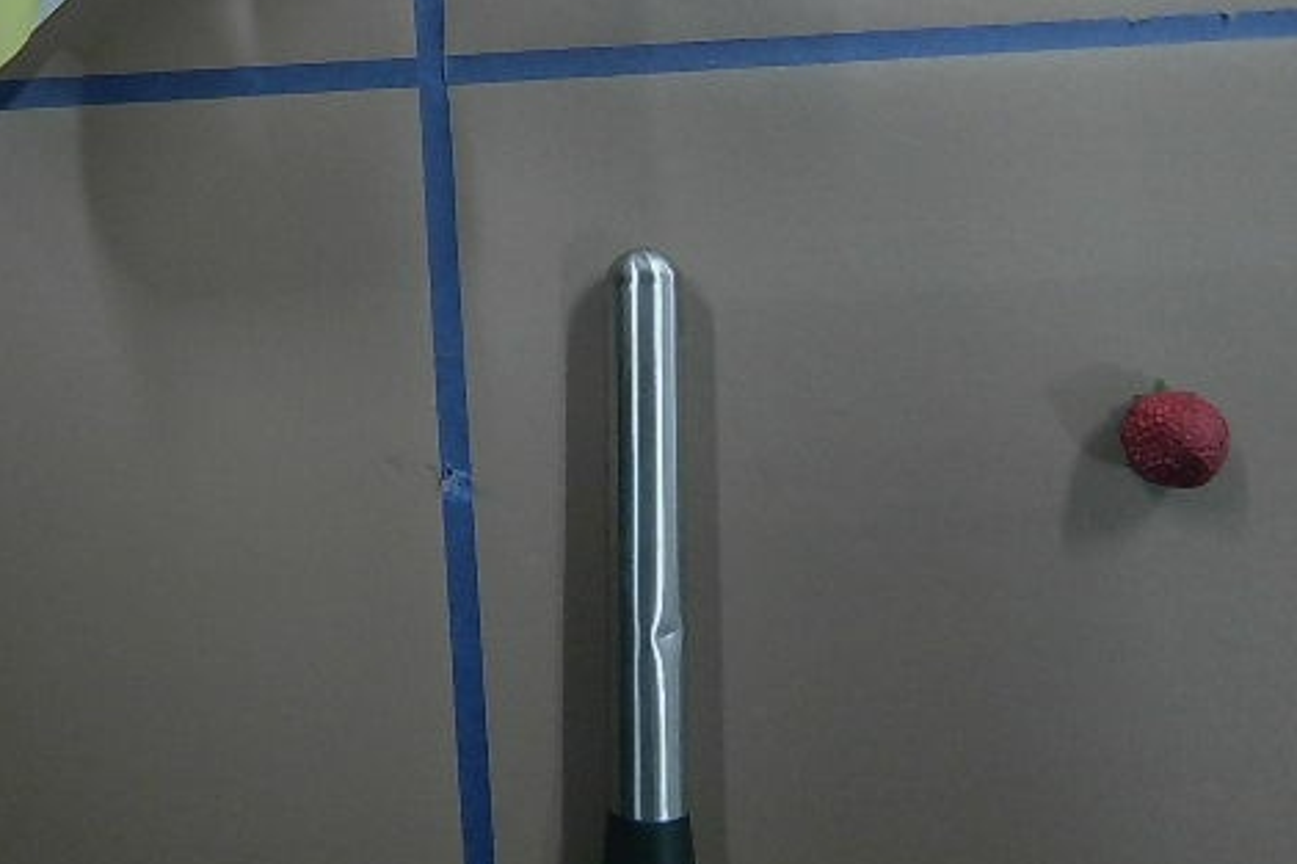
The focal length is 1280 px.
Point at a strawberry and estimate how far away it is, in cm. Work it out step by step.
Position in the image: (1176, 434)
Edge pixels: (1175, 390), (1175, 487)
Apparent span = 487 − 390 = 97 px
True span ≈ 3.0 cm
Distance = focal length × true span ÷ apparent span = 1280 × 3.0 ÷ 97 = 39.6 cm
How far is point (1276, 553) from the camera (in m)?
0.415
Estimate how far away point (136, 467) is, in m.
0.411
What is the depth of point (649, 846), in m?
0.384
